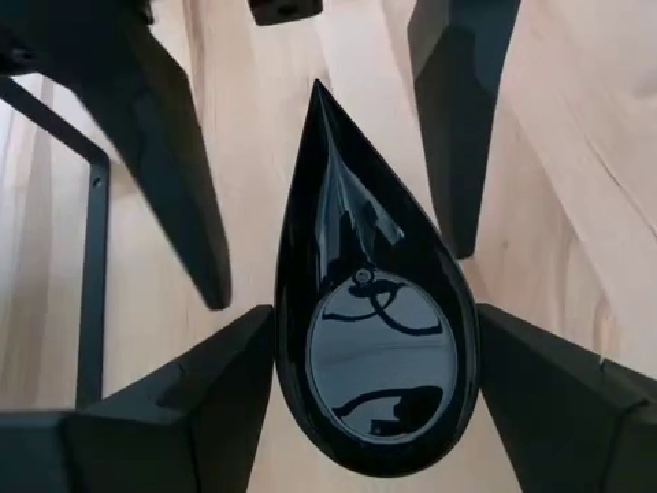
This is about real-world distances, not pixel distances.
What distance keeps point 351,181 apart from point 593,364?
6.1cm

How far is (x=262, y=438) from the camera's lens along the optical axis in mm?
207

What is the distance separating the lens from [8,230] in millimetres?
313

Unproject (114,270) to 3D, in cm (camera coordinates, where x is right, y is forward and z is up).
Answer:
(-13.1, 27.1, -1.5)

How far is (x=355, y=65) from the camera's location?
0.282 meters

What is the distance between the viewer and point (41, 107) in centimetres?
26.4

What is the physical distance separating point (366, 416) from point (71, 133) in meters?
0.277

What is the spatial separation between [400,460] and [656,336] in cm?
14.3

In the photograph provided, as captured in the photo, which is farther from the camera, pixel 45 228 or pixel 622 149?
pixel 45 228

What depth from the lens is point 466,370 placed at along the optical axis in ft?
0.321

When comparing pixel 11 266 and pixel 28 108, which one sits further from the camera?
pixel 11 266

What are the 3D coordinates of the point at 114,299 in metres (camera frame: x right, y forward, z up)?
(-0.127, 0.263, -0.031)

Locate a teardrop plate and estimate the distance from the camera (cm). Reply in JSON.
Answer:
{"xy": [374, 275], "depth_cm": 10.2}

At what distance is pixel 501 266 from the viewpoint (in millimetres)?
206

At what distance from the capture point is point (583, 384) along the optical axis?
0.213 ft

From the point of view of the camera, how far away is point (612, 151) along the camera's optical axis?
0.213 meters

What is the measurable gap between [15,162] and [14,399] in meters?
0.185

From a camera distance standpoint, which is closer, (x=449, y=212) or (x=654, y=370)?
(x=449, y=212)
